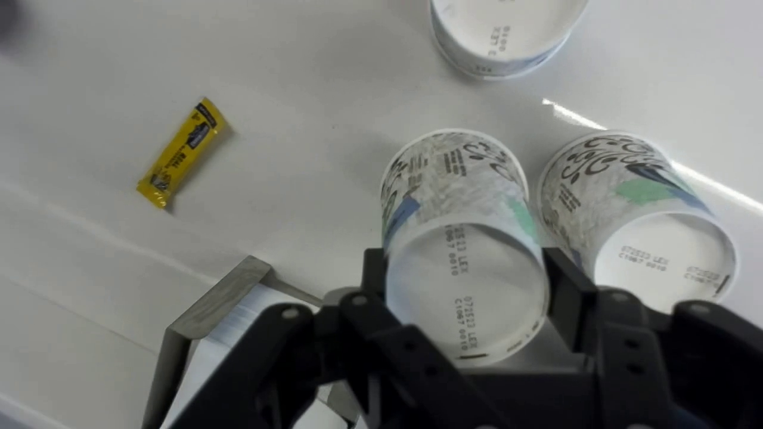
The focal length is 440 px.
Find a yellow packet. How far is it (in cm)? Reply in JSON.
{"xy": [205, 123], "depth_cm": 33.8}
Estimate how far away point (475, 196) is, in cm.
16.2
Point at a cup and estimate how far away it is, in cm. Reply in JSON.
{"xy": [629, 221], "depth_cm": 19.8}
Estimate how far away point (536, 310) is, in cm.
15.8
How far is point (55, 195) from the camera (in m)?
0.40
